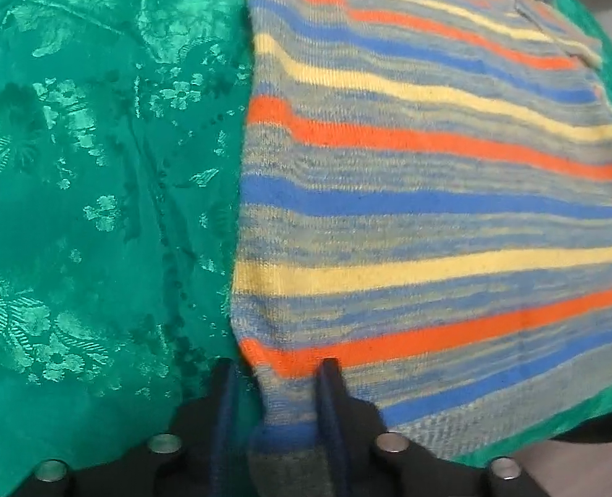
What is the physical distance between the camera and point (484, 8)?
23.5cm

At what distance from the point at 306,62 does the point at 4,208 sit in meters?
0.129

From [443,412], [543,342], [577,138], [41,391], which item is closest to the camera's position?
[41,391]

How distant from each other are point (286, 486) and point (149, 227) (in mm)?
94

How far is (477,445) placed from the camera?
4.79 inches

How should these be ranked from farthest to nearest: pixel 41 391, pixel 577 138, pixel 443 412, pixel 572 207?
pixel 577 138, pixel 572 207, pixel 443 412, pixel 41 391

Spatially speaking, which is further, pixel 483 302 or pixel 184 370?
pixel 483 302

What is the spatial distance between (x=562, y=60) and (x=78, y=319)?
1.243 ft

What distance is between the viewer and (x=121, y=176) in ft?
0.371

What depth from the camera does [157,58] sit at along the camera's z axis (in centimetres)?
12.8

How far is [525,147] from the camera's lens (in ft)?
0.572

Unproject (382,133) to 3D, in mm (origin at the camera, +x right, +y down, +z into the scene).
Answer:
(31, -47, 145)

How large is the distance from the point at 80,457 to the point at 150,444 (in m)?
0.052

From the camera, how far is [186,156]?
0.123 m

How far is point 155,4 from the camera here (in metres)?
0.140

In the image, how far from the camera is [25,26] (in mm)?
119

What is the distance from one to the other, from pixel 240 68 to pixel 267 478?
150 millimetres

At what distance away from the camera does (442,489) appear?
0.198 ft

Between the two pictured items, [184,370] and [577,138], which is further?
[577,138]

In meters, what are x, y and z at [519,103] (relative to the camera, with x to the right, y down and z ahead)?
(0.128, -0.087, 0.187)

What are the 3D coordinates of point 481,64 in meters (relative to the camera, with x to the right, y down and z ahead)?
(0.105, -0.109, 0.188)

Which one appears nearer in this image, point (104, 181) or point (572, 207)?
point (104, 181)

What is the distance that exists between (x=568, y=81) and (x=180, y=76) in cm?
27.1
